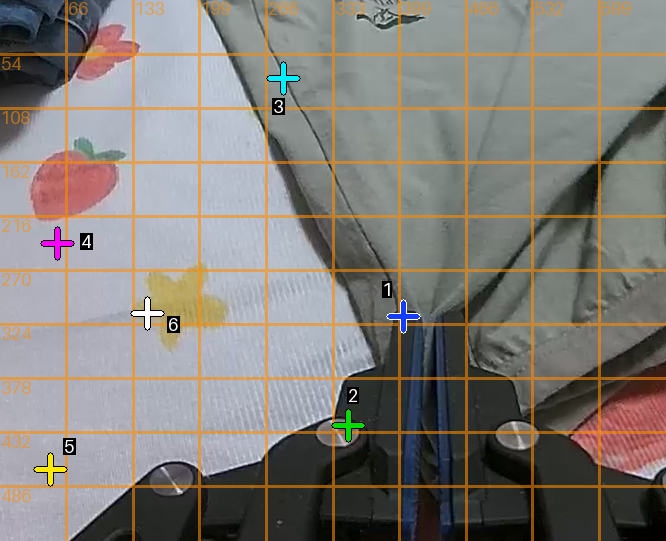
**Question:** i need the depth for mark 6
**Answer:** approximately 0.134 meters

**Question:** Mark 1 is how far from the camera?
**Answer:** approximately 0.119 meters

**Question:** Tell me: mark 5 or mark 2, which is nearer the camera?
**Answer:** mark 2

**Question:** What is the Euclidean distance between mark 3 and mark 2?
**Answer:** approximately 0.138 meters

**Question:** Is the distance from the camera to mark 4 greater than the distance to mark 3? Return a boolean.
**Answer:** false

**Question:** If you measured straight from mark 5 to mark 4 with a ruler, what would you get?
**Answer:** approximately 0.067 meters

